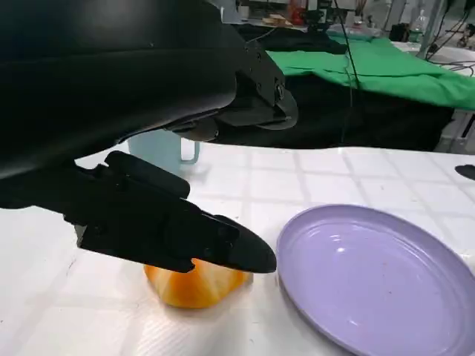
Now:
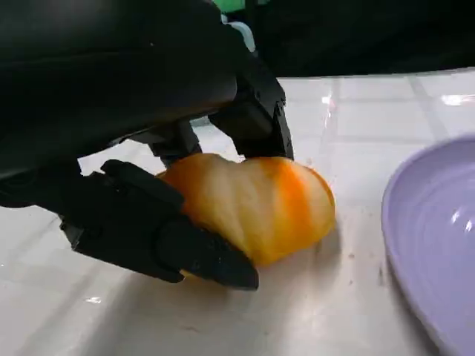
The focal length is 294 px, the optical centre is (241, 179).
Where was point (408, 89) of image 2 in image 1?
[292, 164]
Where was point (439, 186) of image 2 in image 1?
[302, 234]
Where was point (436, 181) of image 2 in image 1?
[300, 232]
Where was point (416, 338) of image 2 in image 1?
[288, 305]
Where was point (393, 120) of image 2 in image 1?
[283, 187]
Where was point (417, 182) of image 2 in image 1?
[292, 233]
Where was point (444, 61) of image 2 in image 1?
[318, 132]
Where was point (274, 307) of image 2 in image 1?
[227, 299]
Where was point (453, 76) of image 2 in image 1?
[318, 154]
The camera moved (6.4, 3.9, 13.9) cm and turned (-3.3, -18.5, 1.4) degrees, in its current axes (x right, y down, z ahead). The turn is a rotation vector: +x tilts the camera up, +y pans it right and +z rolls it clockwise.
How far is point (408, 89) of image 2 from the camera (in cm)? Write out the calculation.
In image 1: (292, 164)
Lens distortion: small
Without the rotation = (292, 164) rotated by (3.3, 18.5, -1.4) degrees = (399, 141)
Parallax in y = 141 - 89 = 52 px
Pixels from centre = 141 - 179 = -38 px
Depth = (focal length × move down - pixels from centre × move ahead) / parallax = (294 × 3.9 - (-38) × 13.9) / 52 = (1146.6 - (-528.2)) / 52 = 1674.8 / 52 = 32.2 cm
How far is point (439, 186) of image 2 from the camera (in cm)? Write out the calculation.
In image 1: (302, 234)
Lens distortion: small
Without the rotation = (302, 234) rotated by (3.3, 18.5, -1.4) degrees = (412, 220)
Parallax in y = 220 - 186 = 34 px
Pixels from centre = 220 - 179 = 41 px
Depth = (focal length × move down - pixels from centre × move ahead) / parallax = (294 × 3.9 - 41 × 13.9) / 34 = (1146.6 - 569.9) / 34 = 576.7 / 34 = 17.0 cm
